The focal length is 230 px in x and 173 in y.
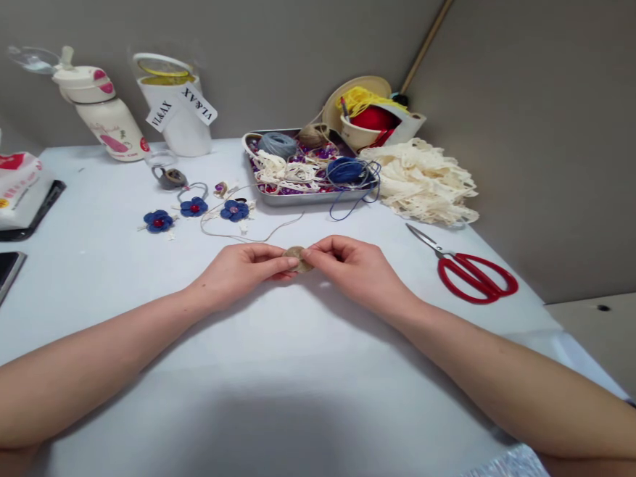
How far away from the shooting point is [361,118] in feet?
1.63

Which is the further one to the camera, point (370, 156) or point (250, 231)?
point (370, 156)

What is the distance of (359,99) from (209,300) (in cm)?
55.7

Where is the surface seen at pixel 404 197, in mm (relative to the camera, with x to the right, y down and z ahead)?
(134, -88, 418)

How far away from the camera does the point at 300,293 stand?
0.947 feet

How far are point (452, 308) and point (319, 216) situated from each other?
0.24 meters

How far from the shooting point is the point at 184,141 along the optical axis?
1.370 ft

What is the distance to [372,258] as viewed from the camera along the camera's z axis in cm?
24.6

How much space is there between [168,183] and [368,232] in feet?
1.19

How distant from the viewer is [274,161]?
385mm

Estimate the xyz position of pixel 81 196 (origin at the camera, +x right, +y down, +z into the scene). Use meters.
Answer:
(-0.416, -0.102, 0.315)

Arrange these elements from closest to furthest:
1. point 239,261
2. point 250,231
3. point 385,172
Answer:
point 239,261
point 250,231
point 385,172

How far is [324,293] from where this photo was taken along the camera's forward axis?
296mm

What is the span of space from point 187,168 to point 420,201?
0.43 meters

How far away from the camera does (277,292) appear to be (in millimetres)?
284

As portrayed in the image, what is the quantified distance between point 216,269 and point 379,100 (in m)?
0.53

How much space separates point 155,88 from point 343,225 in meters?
0.42

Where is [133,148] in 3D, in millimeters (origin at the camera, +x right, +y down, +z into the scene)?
(-357, -238, 375)

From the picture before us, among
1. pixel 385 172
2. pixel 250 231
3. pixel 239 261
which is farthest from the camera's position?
pixel 385 172

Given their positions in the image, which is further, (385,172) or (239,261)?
(385,172)

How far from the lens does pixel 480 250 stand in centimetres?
40.7

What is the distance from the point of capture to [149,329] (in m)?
0.17
